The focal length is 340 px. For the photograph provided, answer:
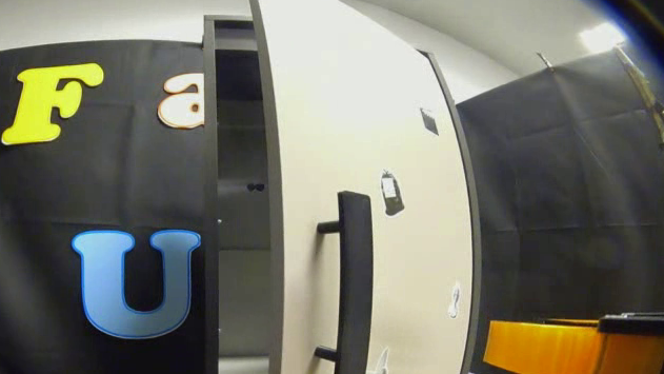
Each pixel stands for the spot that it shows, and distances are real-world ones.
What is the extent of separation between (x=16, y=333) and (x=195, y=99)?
90.2cm

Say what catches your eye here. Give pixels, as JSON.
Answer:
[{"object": "black vertical bar handle", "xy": [354, 290]}]

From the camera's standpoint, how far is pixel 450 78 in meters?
1.61

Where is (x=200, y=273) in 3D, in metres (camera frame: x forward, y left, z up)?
(0.742, 0.315, -0.236)

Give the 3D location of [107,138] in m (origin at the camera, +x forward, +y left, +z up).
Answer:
(0.744, 0.566, 0.178)

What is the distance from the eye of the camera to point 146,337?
24.86 inches

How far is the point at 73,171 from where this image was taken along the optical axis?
0.67 metres

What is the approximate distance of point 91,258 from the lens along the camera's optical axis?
627 millimetres

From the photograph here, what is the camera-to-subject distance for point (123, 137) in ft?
2.52

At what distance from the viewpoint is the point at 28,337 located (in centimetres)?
48.0

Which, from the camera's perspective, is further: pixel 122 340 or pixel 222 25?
pixel 122 340

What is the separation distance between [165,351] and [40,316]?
343 millimetres

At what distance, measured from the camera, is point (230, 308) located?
2.003 feet

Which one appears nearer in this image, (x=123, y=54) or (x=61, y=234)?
(x=61, y=234)

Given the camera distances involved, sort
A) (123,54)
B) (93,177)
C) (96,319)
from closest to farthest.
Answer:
1. (96,319)
2. (93,177)
3. (123,54)

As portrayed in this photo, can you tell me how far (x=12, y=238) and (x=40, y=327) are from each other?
27.6 cm

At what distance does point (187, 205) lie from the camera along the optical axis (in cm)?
78.7

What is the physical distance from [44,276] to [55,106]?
553mm
